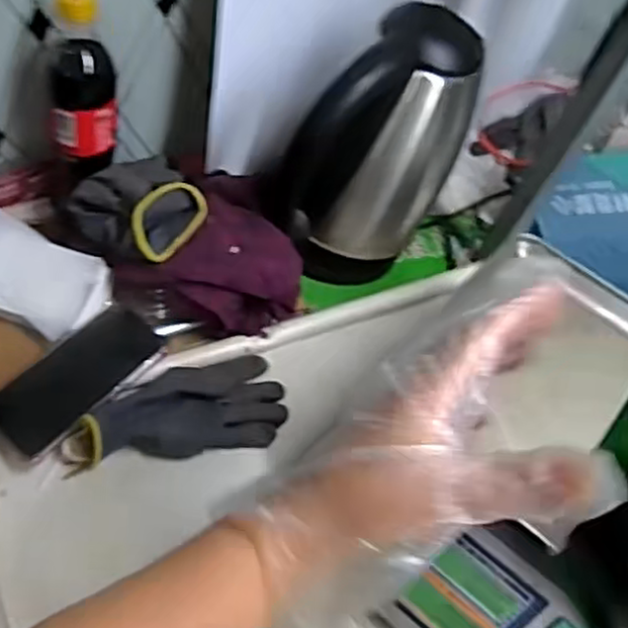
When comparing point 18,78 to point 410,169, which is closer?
point 18,78

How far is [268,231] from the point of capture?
0.652 meters

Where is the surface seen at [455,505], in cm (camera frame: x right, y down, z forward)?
(5.2, 7.5, 27.4)

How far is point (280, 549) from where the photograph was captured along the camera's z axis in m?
0.279

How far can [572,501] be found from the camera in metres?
0.263

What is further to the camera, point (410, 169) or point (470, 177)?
point (470, 177)

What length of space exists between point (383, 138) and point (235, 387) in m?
0.259

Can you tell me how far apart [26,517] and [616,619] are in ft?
1.368

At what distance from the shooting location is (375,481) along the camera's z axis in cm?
27.9

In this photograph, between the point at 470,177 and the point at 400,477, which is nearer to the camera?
the point at 400,477

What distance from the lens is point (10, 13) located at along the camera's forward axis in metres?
0.577

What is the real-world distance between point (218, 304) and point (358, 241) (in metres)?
0.169

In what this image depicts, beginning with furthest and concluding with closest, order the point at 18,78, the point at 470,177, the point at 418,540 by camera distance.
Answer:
1. the point at 470,177
2. the point at 18,78
3. the point at 418,540

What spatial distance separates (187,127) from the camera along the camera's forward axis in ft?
2.436

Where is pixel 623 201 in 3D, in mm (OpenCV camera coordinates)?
(327, -113, 874)

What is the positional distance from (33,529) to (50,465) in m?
0.061

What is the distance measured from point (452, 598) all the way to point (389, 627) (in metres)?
0.053

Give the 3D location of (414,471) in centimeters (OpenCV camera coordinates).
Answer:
(3.7, 6.3, 27.7)

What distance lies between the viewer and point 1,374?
599 millimetres

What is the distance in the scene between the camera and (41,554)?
508 mm

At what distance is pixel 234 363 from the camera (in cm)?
65.1

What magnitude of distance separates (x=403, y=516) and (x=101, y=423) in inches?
13.92

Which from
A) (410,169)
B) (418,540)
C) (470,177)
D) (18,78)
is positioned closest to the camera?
(418,540)
